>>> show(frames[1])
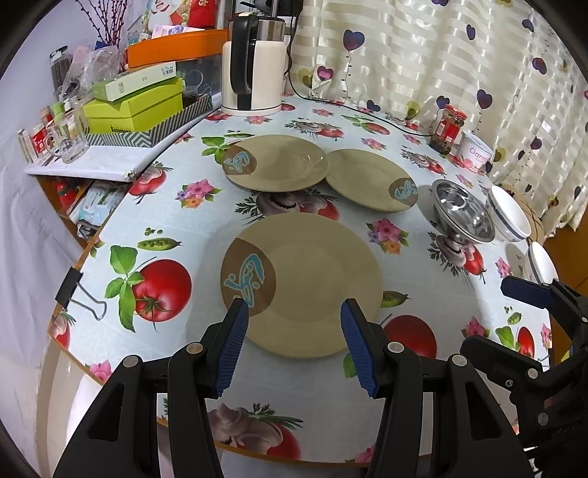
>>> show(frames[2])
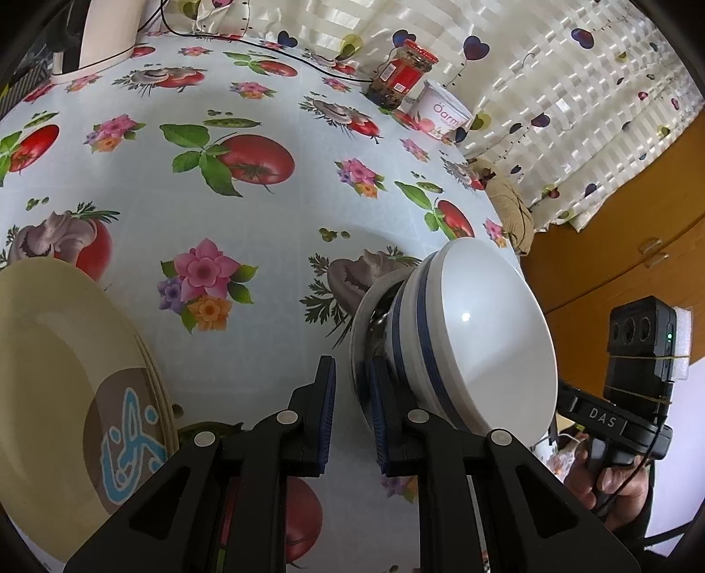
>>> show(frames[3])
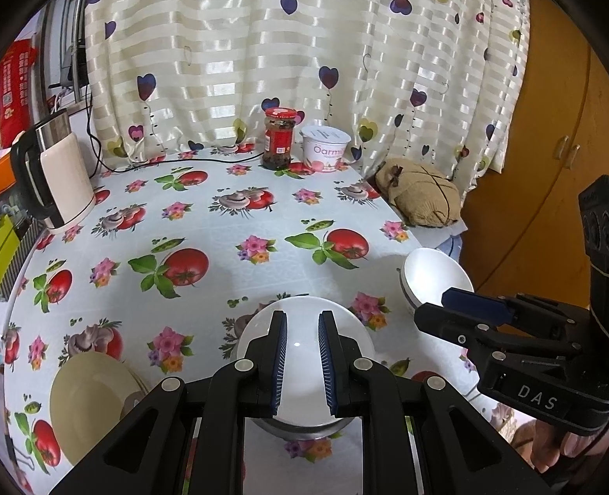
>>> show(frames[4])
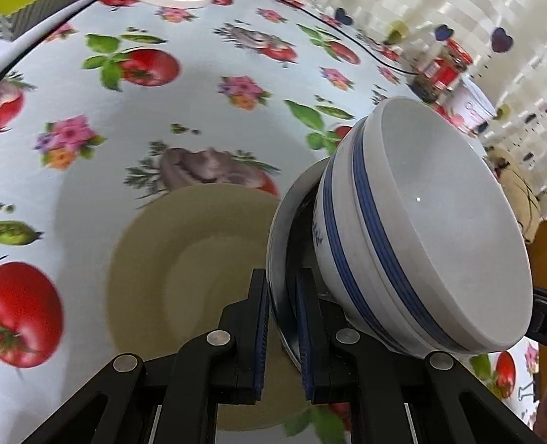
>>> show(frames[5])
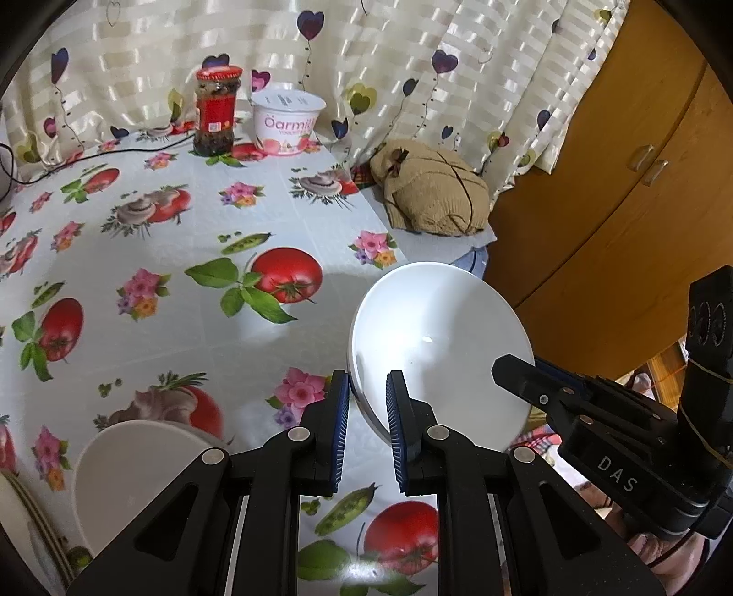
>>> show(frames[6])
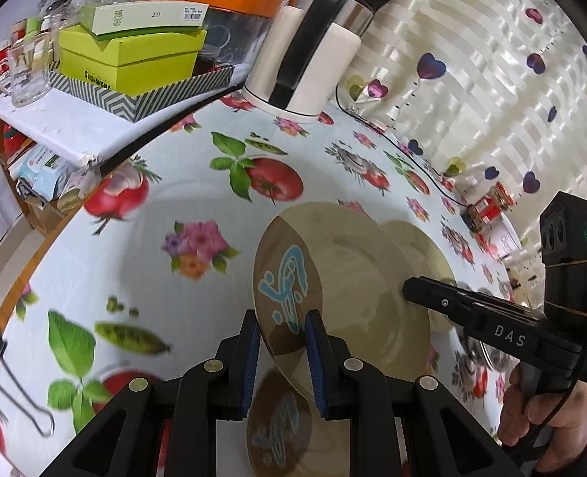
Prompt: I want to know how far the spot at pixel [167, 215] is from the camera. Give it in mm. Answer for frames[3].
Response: The camera is separated from the spot at pixel [167, 215] by 367 millimeters.

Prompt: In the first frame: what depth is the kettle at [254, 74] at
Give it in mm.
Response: The camera is separated from the kettle at [254, 74] by 352 millimeters.

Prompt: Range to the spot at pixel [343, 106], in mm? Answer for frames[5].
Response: The distance from the camera to the spot at pixel [343, 106] is 411 millimeters.

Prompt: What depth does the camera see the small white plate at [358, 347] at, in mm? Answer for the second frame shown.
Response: The distance from the camera to the small white plate at [358, 347] is 129 millimeters.

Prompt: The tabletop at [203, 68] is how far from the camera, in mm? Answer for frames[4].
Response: The distance between the lens and the tabletop at [203, 68] is 288 millimeters.

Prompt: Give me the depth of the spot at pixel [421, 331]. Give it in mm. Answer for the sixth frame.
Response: The distance from the camera to the spot at pixel [421, 331] is 163 millimeters.

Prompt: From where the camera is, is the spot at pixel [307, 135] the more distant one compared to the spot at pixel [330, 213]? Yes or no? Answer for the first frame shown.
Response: yes

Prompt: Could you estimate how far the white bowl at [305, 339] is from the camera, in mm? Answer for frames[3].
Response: From the lens, the white bowl at [305, 339] is about 205 millimeters away.

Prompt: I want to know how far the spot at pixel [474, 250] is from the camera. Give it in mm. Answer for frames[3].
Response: In camera coordinates, the spot at pixel [474, 250] has a depth of 864 millimeters.

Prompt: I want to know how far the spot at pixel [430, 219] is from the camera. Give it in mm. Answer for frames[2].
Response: The camera sees the spot at pixel [430, 219] at a depth of 283 millimeters.

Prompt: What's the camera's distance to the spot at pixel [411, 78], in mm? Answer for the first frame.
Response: The camera is separated from the spot at pixel [411, 78] by 442 millimeters.

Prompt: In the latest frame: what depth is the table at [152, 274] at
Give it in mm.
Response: The table at [152, 274] is at a depth of 155 millimeters.

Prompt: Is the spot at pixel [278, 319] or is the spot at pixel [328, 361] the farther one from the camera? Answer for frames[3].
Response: Checking the spot at pixel [278, 319] against the spot at pixel [328, 361], the farther from the camera turns out to be the spot at pixel [278, 319].

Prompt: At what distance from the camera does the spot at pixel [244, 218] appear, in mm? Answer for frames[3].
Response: The spot at pixel [244, 218] has a depth from the camera of 386 millimeters.

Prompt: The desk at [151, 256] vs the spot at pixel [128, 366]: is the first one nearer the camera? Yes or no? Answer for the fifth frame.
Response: no

